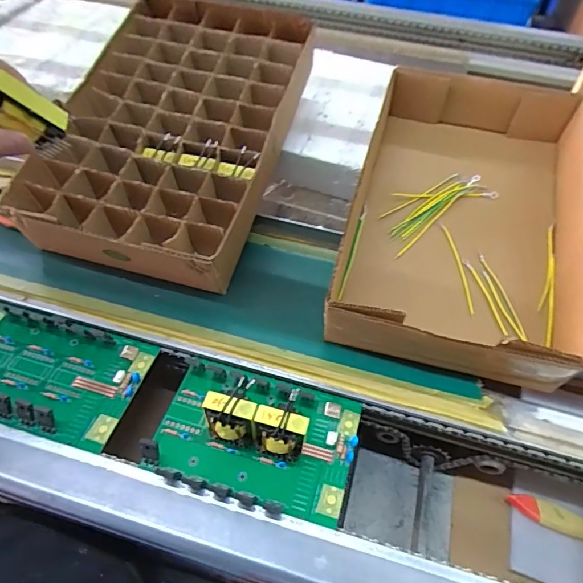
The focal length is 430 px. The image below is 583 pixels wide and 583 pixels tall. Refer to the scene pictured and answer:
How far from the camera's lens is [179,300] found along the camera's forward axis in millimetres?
496

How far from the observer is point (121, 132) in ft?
1.790

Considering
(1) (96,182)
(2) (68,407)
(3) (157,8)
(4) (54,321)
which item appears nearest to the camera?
(2) (68,407)

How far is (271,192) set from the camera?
0.681 m

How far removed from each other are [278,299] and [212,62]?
0.343m

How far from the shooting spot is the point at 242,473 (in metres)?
0.377

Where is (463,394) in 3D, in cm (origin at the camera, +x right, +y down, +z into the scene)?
(17.1, 10.3, 42.1)

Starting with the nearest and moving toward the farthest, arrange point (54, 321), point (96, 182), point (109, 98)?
point (54, 321), point (96, 182), point (109, 98)

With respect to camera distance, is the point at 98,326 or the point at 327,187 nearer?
the point at 98,326

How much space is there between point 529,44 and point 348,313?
1078 millimetres

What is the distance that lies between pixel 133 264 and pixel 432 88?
0.442m

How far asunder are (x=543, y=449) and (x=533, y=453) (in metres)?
0.011

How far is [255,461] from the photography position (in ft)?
1.260

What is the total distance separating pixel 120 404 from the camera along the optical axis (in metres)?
0.418

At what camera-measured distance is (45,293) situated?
0.492m

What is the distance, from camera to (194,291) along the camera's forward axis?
507mm

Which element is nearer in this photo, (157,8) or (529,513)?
(529,513)

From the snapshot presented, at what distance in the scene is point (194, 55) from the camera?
0.603 m

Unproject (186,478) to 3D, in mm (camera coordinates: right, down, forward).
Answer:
(-90, 161, 364)

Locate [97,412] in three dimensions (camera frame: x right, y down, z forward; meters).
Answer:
(-0.185, 0.116, 0.411)

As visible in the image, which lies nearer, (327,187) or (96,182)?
(96,182)

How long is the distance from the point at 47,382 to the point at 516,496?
503 millimetres

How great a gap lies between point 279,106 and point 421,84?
0.195m
